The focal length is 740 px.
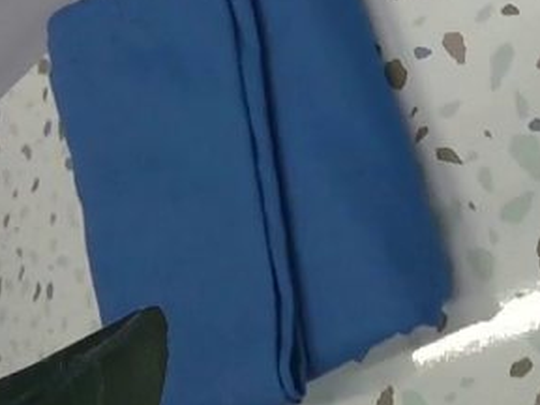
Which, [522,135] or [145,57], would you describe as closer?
[522,135]

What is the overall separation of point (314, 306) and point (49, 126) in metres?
0.391

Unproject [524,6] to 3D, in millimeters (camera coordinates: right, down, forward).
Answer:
(128, -99, 361)

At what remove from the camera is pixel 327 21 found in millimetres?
414

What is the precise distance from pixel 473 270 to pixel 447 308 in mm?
26

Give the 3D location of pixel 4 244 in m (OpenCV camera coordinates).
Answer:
(-0.249, 0.041, 0.746)

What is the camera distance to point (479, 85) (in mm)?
377

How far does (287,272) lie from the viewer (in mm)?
405

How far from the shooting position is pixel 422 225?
0.371 meters

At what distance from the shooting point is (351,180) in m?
0.388

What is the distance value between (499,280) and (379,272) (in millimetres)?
61

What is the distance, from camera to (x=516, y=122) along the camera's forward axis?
36.0cm

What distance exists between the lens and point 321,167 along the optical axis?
40.1 centimetres

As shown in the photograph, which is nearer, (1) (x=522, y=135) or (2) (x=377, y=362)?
(1) (x=522, y=135)

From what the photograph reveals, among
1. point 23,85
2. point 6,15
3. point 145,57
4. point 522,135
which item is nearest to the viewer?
point 522,135

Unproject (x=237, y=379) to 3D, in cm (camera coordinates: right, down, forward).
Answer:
(-1.8, 10.1, 42.4)

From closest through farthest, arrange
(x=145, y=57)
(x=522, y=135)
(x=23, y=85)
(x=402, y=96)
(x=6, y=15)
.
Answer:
(x=522, y=135), (x=402, y=96), (x=145, y=57), (x=6, y=15), (x=23, y=85)

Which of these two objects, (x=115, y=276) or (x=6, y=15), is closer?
(x=115, y=276)

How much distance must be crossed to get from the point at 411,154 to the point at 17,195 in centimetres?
46.1

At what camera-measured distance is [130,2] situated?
1.697 ft

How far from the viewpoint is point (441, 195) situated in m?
0.390

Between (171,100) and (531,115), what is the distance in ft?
0.753

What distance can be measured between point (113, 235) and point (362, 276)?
221 mm
